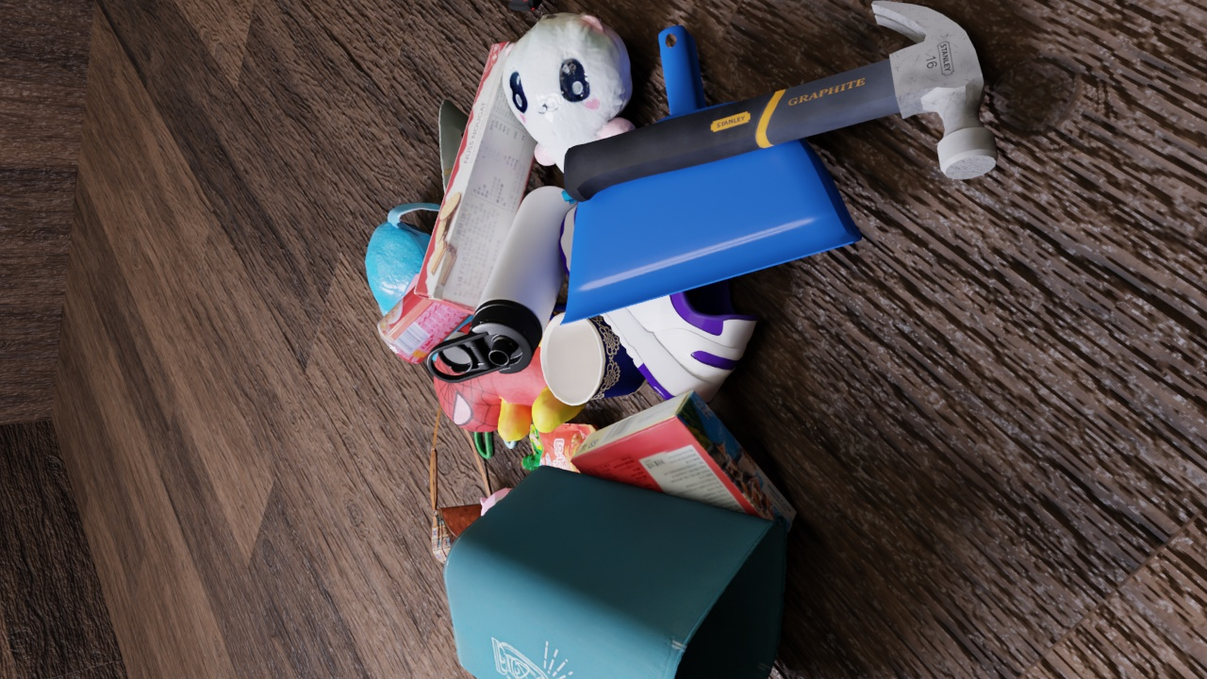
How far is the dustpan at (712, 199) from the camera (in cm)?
71.4
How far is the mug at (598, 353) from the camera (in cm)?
82.7
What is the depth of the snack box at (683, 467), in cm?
74.7
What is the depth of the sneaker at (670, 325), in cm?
76.9
